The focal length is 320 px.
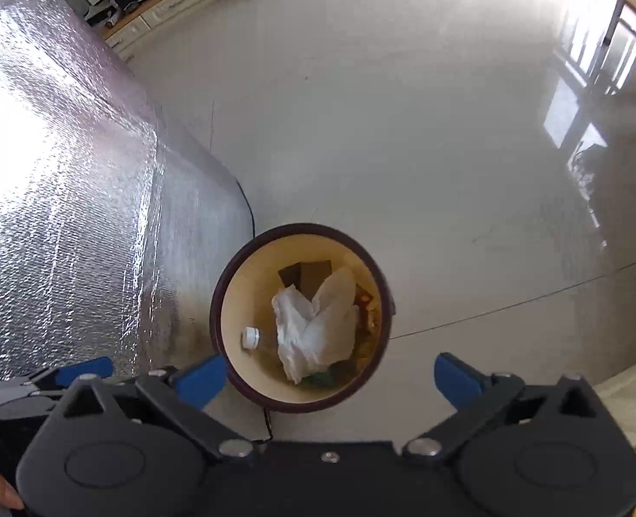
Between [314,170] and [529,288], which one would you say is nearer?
[529,288]

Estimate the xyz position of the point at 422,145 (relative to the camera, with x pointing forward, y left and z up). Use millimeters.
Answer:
(728, -253, 281)

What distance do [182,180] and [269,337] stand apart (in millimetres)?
304

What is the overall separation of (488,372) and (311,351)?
36.5 cm

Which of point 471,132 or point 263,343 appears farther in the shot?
point 471,132

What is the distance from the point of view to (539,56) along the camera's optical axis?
0.711 m

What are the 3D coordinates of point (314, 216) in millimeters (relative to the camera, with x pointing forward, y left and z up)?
(750, 7, 98)

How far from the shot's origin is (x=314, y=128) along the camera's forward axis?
0.837m

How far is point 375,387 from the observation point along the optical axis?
0.598 meters

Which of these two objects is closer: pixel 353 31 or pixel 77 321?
pixel 77 321

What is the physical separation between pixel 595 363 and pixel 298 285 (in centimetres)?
65.0

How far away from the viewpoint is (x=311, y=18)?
1.042 metres

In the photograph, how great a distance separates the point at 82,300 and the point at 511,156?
0.865 meters

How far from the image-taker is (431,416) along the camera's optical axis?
54.6 centimetres

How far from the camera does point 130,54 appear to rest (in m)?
1.530

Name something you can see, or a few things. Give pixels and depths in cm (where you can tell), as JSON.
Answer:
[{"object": "white cap", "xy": [251, 338], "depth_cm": 46.7}, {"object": "thin black cable", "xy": [251, 218]}, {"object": "crumpled white tissue", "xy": [313, 331], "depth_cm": 47.0}]

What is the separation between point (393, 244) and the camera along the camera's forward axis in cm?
67.6

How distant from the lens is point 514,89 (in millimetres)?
702
